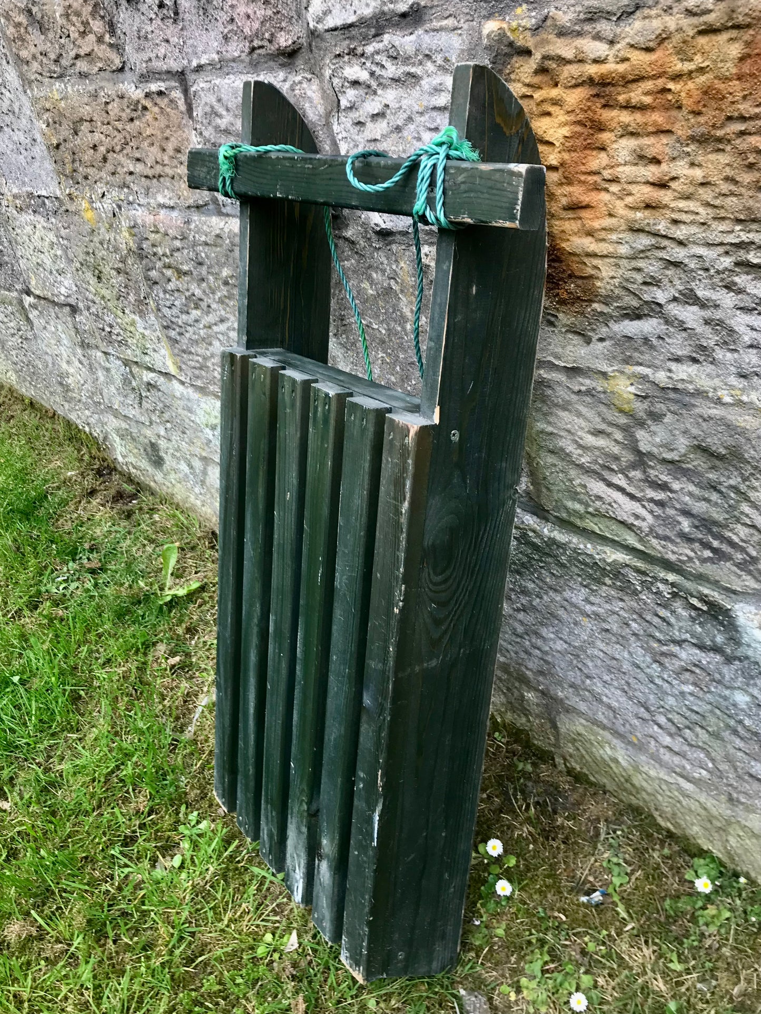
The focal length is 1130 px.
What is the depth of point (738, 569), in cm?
121.3
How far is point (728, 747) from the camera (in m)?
1.287
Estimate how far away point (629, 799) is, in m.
1.438
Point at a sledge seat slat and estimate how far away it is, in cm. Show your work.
Position in the image: (348, 655)
Endpoints: (328, 939), (368, 400)
Apparent size = √((368 − 328)² + (939 − 400)²) = 540 px
Physical size ≈ 57.8 cm
Depth = focal length × physical size ÷ apparent size = 1130 × 57.8 ÷ 540 = 121.0 cm
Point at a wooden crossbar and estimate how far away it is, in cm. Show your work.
Position in the image: (334, 188)
Endpoints: (188, 169), (544, 200)
Apparent size = √((544 − 188)² + (200 − 169)²) = 357 px
Physical size ≈ 34.0 cm
Depth = focal length × physical size ÷ apparent size = 1130 × 34.0 ÷ 357 = 107.6 cm
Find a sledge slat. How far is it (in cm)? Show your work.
Position in the image: (386, 680)
Endpoints: (361, 976), (410, 417)
Apparent size = √((410 − 361)² + (976 − 417)²) = 561 px
Physical size ≈ 57.5 cm
Depth = focal length × physical size ÷ apparent size = 1130 × 57.5 ÷ 561 = 115.8 cm
